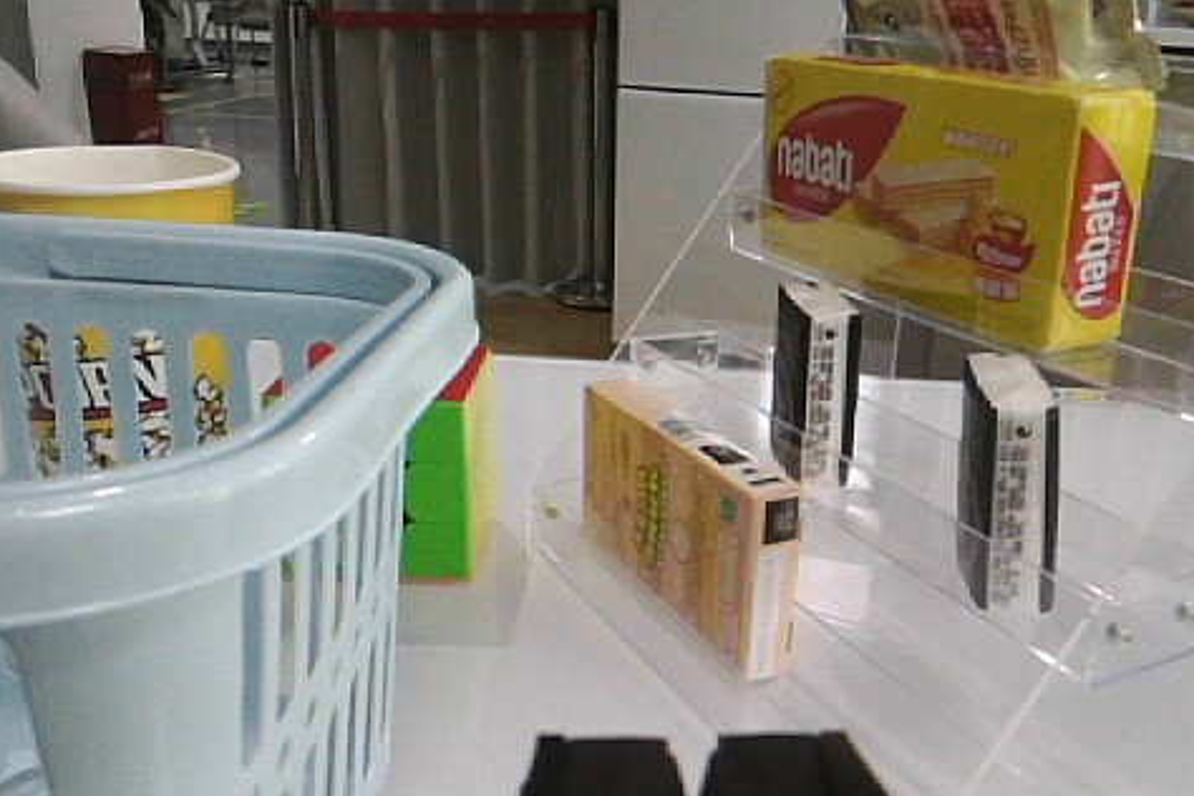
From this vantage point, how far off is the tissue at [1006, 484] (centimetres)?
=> 39.3 cm
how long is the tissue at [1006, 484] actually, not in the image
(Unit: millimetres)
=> 83 mm
